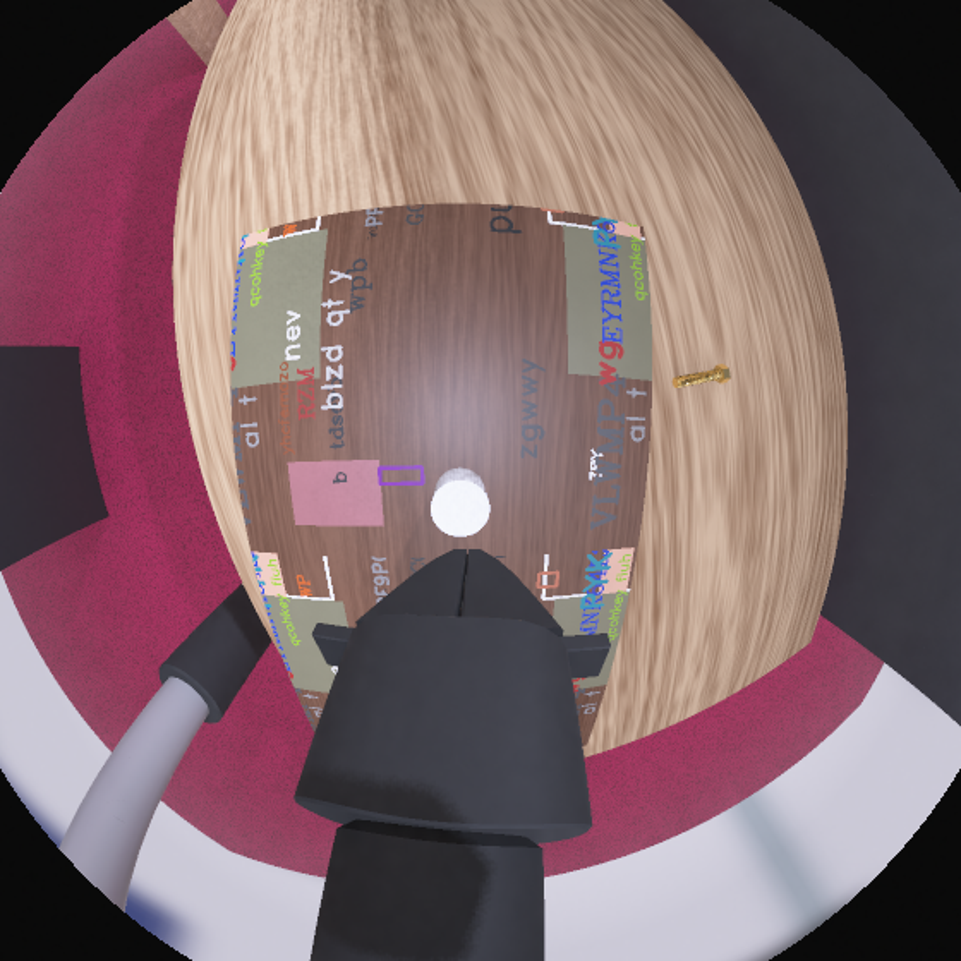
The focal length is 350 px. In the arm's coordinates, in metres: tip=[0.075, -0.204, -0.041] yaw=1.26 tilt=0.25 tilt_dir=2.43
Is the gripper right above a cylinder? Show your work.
Cylinder: pixel (460, 503)
Spot straight below the gripper: (465, 521)
Gap right in the picture ~ -0.002 m
Gap up in the picture ~ 0.010 m
Picture right, in the arm's axes = (cos(yaw), sin(yaw)) = (cos(1.26), sin(1.26)) = (0.306, 0.952)
Picture up, in the arm's axes = (-sin(yaw), cos(yaw)) = (-0.952, 0.306)
Move = gap right * picture right + gap up * picture up = -0.002 * (0.306, 0.952) + 0.010 * (-0.952, 0.306) = (-0.010, 0.001) m
Target = tip + move = (0.075, -0.204) + (-0.010, 0.001) = (0.065, -0.203) m
Distance to move = sqrt((-0.010)**2 + 0.001**2) = 0.010 m
Lined up (within 0.02 m)? 0.010 < 0.02, so yes
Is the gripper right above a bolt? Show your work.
Bolt: pixel (697, 376)
Spot straight below the gripper: (465, 521)
Gap right in the picture ~ 0.161 m
Gap up in the picture ~ 0.088 m
Picture right, in the arm's axes = (cos(yaw), sin(yaw)) = (cos(1.26), sin(1.26)) = (0.306, 0.952)
Picture up, in the arm's axes = (-sin(yaw), cos(yaw)) = (-0.952, 0.306)
Move = gap right * picture right + gap up * picture up = 0.161 * (0.306, 0.952) + 0.088 * (-0.952, 0.306) = (-0.035, 0.180) m
Target = tip + move = (0.075, -0.204) + (-0.035, 0.180) = (0.040, -0.024) m
Distance to move = sqrt((-0.035)**2 + 0.180**2) = 0.183 m
Lined up (within 0.02 m)? 0.183 >= 0.02, so no
